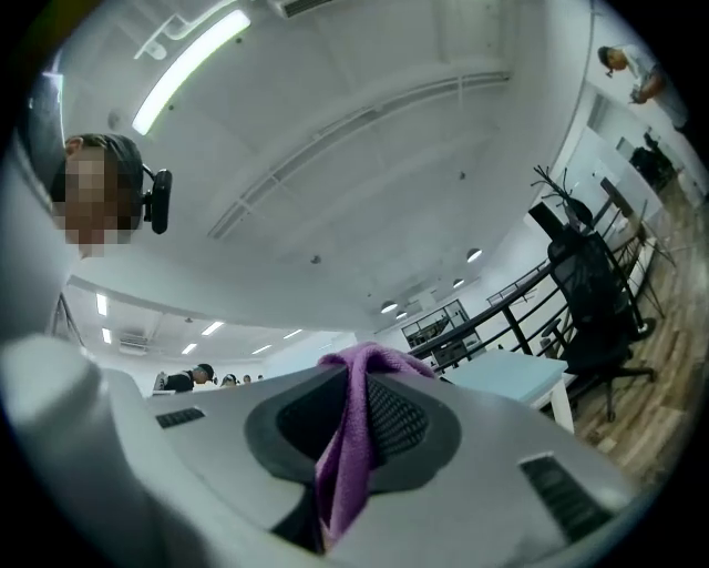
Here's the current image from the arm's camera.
(1) What's the depth of the point at 431,249 in this frame?
Options: 4.85 meters | 7.52 meters | 11.68 meters
Solution: 4.85 meters
(2) Which one is farther, camera-wise: the point at 291,316 or the point at 415,266?
Options: the point at 291,316 | the point at 415,266
Solution: the point at 415,266
(3) Would the point at 410,156 be farther from the viewpoint than the point at 249,162?
Options: No | Yes
Solution: Yes
(4) Distance from the point at 410,156 to the point at 249,162?
Options: 2.54 meters | 5.27 meters
Solution: 2.54 meters
(5) the depth at the point at 392,142?
Options: 2.20 meters | 6.03 meters | 3.64 meters
Solution: 2.20 meters
(6) distance from camera to the point at 238,301?
Options: 2.27 meters | 1.59 meters
Solution: 2.27 meters
